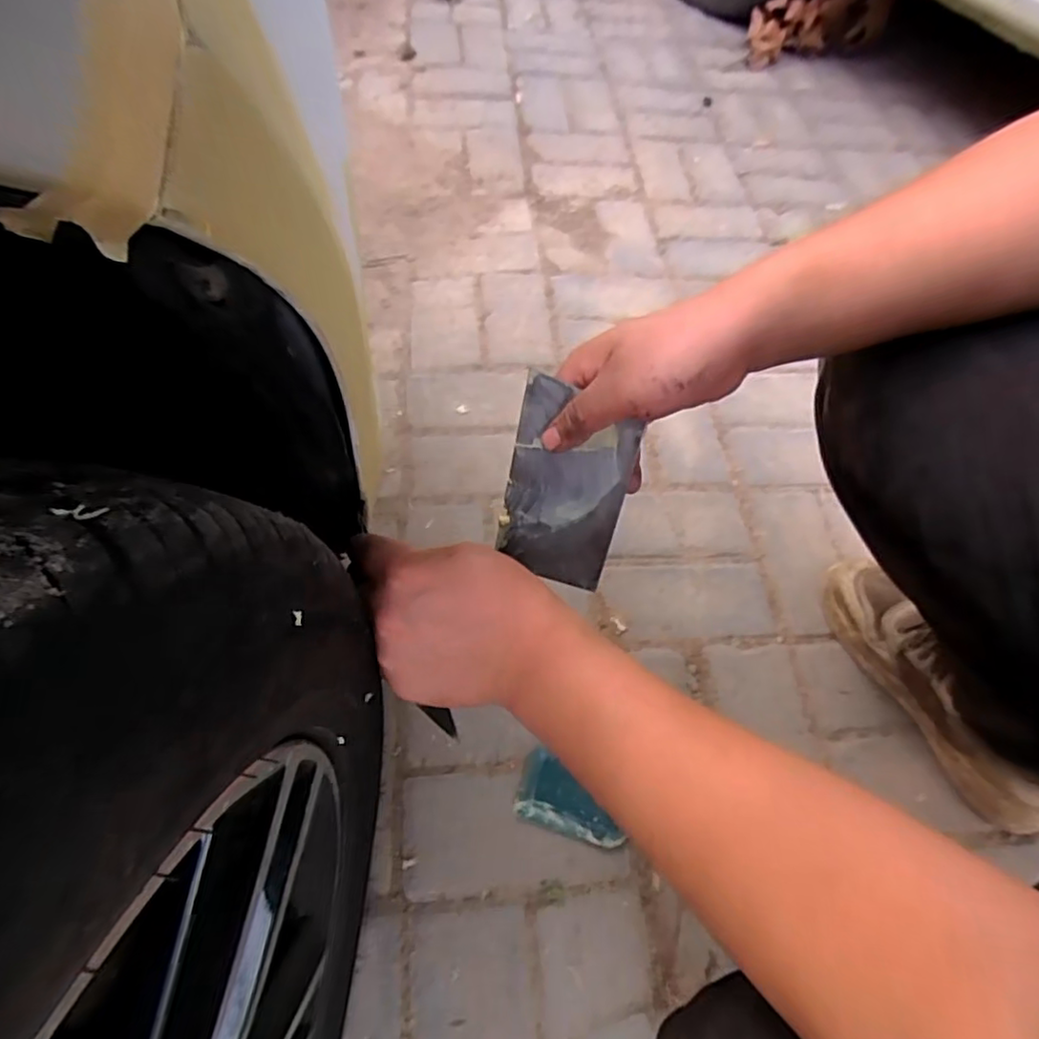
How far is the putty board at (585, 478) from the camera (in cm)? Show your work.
Endpoints: (573, 387), (516, 561)
Physical size ≈ 11.8 cm
Size in pixels = √((573 − 516)² + (561 − 387)²) = 183 px
Focal length ≈ 620 px
Depth = focal length × physical size / size in pixels = 620 × 11.8 / 183 = 40.0 cm
